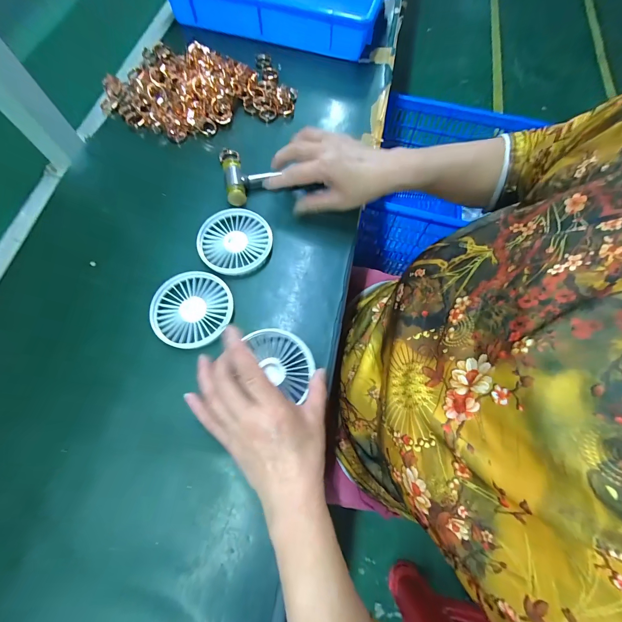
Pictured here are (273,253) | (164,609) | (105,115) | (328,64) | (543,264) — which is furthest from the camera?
(328,64)

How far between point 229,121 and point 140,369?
1.175 feet

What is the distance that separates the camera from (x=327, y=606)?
0.622 ft

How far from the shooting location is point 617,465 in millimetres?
129

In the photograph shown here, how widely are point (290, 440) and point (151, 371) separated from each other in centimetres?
17.6

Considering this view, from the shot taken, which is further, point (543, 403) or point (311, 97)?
point (311, 97)

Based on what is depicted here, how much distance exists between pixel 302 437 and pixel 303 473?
27 mm

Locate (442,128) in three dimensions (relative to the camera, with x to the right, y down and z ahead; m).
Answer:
(0.454, -0.633, 1.011)

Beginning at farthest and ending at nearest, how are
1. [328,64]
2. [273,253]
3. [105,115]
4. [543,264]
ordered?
[328,64]
[105,115]
[273,253]
[543,264]

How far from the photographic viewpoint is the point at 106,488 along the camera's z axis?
10.76 inches

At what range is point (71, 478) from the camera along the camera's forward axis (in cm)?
27.6

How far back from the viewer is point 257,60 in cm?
48.0

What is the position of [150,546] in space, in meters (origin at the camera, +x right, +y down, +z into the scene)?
(-0.142, 0.208, 0.258)

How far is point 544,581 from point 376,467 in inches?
7.87

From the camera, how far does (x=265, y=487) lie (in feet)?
0.78

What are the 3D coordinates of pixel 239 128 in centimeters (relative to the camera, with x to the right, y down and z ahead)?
(-10.7, -27.2, 43.5)

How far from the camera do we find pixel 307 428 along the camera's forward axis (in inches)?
9.88

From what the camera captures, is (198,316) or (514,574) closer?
(514,574)

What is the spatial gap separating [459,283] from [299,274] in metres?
0.18

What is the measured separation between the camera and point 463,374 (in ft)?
0.68

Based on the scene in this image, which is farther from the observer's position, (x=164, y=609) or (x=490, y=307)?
(x=164, y=609)

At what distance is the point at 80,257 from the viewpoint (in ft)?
1.16

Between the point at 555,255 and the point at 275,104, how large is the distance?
1.396 ft
